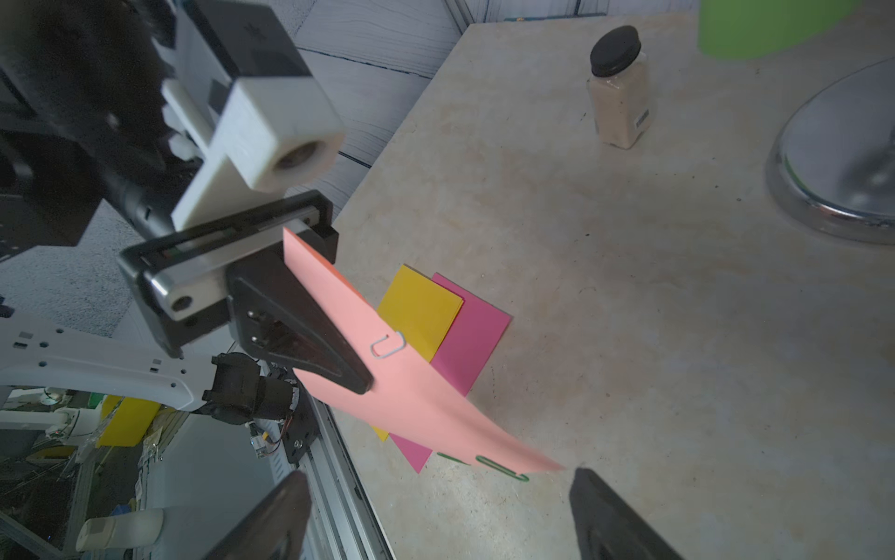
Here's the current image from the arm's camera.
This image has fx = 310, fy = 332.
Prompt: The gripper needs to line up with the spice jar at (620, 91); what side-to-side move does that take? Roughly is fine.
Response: Right 17 cm

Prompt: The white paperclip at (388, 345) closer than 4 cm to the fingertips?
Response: No

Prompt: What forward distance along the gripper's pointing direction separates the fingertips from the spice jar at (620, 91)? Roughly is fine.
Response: 30 cm

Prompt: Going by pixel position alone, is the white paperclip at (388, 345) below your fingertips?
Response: No

